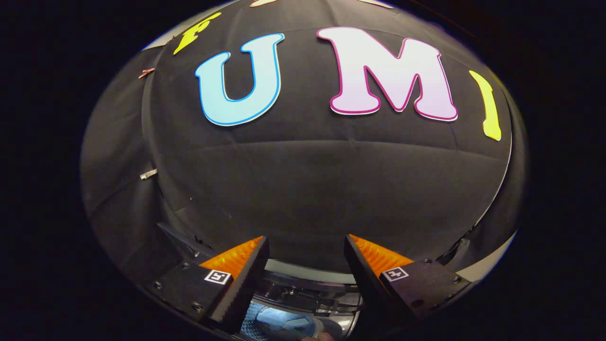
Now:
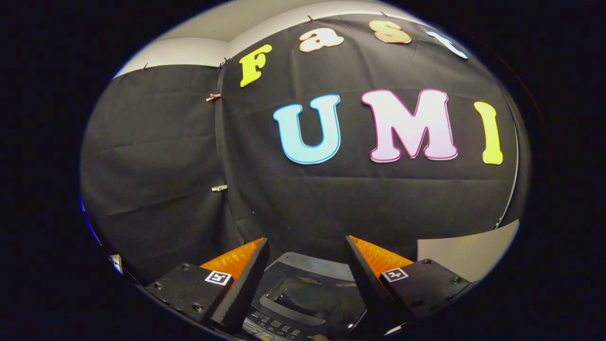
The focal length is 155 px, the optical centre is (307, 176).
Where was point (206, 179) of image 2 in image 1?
[133, 166]
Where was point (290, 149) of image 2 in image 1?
[212, 108]
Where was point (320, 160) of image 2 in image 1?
[251, 117]
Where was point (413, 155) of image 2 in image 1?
[399, 108]
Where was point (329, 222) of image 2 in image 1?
[276, 208]
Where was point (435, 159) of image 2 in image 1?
[431, 118]
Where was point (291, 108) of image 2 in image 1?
[217, 58]
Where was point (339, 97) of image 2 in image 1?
[283, 35]
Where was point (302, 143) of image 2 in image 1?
[226, 98]
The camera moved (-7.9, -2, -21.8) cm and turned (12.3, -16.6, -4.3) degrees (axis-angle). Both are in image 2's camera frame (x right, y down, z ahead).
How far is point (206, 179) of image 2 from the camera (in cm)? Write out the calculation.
Same point in image 1: (133, 166)
Lens distortion: too large to triangulate
Depth ≈ 86.7 cm
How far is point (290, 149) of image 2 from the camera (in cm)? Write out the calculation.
Same point in image 1: (212, 108)
Lens distortion: too large to triangulate
Depth ≈ 70.6 cm
